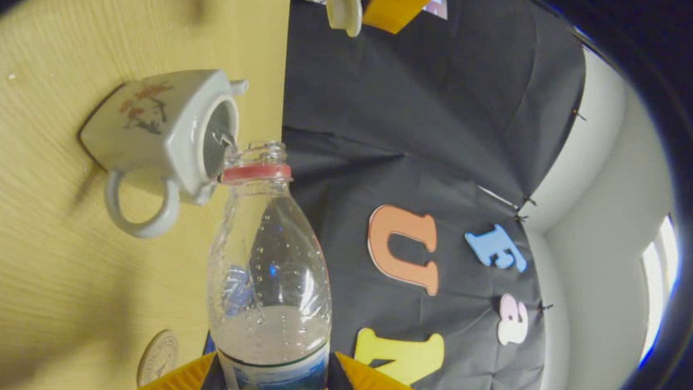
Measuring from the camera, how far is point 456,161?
4.116 feet

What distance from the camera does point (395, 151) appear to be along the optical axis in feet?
3.957

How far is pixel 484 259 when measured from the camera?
1044 mm

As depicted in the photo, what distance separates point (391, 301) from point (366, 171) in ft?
1.885

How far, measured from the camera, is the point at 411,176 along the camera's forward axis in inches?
46.35

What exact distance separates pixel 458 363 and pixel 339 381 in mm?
824

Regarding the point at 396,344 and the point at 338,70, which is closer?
the point at 396,344

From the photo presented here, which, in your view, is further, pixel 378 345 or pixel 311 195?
pixel 311 195

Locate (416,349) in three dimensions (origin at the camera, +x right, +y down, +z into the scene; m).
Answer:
(0.232, 0.476, 0.623)

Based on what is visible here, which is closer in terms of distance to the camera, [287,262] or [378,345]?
[287,262]

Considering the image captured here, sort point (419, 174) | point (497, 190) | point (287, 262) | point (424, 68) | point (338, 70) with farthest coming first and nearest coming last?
point (497, 190) > point (419, 174) > point (424, 68) > point (338, 70) > point (287, 262)

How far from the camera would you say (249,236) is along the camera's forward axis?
3.75 inches

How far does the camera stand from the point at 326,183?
948mm

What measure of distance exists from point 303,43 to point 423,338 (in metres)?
1.182

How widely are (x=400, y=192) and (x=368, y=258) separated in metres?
0.398

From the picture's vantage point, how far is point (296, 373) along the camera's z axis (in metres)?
0.085

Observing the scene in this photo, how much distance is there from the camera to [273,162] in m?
0.107

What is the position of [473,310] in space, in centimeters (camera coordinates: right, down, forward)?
(49.9, 43.7, 81.3)

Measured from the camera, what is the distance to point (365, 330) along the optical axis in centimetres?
61.4

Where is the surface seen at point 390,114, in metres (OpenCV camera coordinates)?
(0.188, -0.368, 1.013)

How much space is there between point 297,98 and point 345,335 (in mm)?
909

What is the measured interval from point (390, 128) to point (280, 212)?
1.059 metres

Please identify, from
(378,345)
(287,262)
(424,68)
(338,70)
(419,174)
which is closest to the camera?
(287,262)
